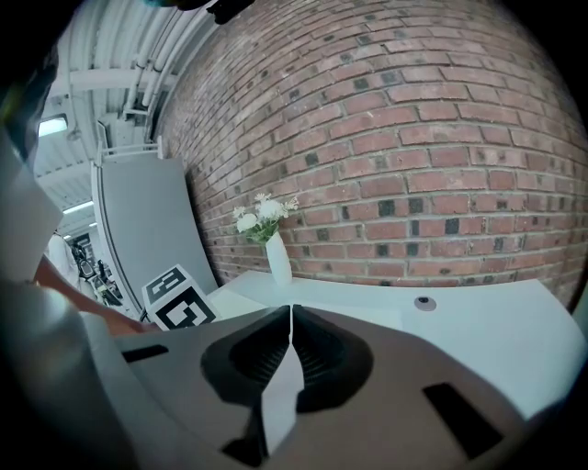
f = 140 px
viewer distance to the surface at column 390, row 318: 0.253 m
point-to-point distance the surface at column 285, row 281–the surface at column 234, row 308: 0.194 m
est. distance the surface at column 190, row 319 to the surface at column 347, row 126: 0.494 m
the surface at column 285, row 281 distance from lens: 0.486 m
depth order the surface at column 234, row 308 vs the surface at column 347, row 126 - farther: the surface at column 234, row 308
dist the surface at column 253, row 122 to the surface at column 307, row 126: 0.235 m
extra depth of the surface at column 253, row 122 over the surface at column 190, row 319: 0.307 m
